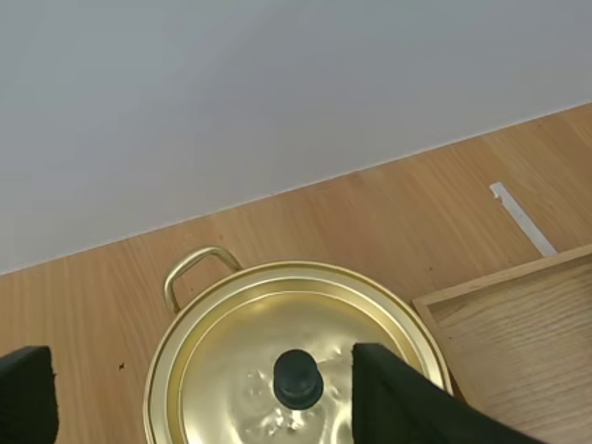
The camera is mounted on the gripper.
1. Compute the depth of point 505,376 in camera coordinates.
36.2cm
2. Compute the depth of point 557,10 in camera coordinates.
42.9cm
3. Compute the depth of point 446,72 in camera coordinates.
43.7cm
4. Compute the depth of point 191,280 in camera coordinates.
42.6cm
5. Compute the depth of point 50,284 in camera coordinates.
42.5cm
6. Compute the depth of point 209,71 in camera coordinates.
35.3cm
